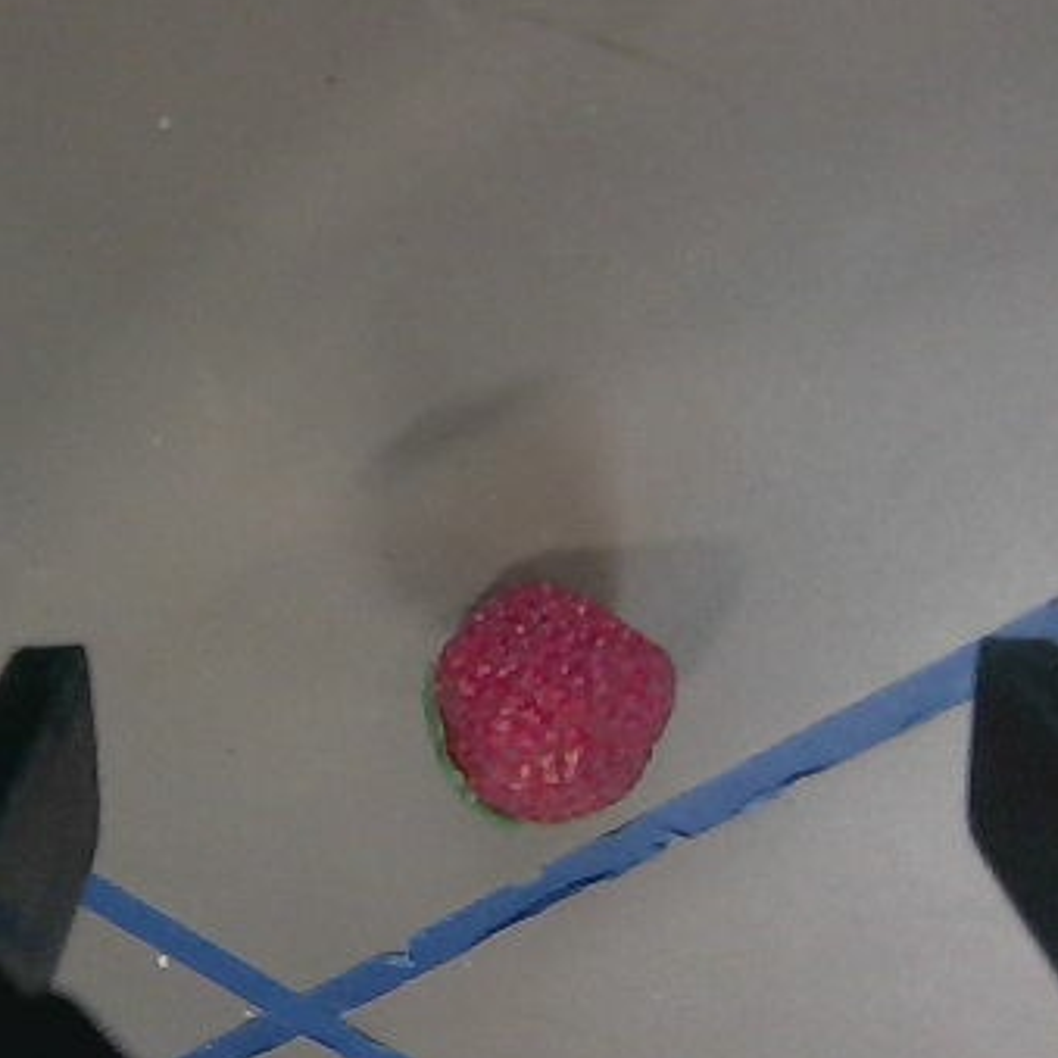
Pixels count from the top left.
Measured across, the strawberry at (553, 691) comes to 3 cm.
